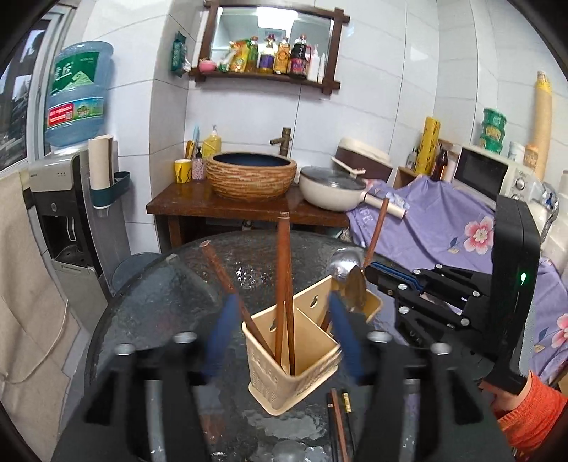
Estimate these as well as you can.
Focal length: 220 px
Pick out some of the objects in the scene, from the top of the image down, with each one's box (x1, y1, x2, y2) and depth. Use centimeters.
- yellow soap bottle: [202, 125, 222, 158]; 97.9 cm
- brown woven basin: [206, 152, 296, 202]; 73.4 cm
- yellow cup: [174, 159, 192, 184]; 92.2 cm
- wooden chopstick: [363, 198, 389, 268]; 23.3 cm
- wooden chopstick: [200, 240, 274, 358]; 14.0 cm
- metal spoon: [328, 247, 364, 284]; 25.4 cm
- beige plastic utensil holder: [242, 276, 382, 415]; 21.9 cm

